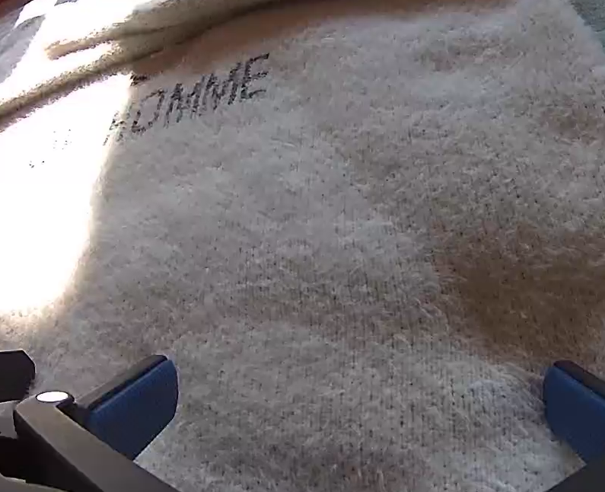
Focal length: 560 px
How far away does the spot at (6, 42) sit from the point where this was shot? Tell me briefly.
Close to 0.474 metres.
Estimate the camera's range to the spot at (3, 449). Tell me briefly.
0.075 metres from the camera.
Depth of the spot at (39, 234) from the viewer? Tell me briefly.
About 0.256 metres.
I'm checking: the spot at (169, 241) further than 0.5 metres from the camera? True or false?
False
camera to the spot at (30, 314) distance pls
Tell me briefly.
Roughly 0.222 metres from the viewpoint.
In this picture, how far from the camera is the spot at (39, 431)? Tell me briefly.
It's roughly 0.075 metres from the lens.
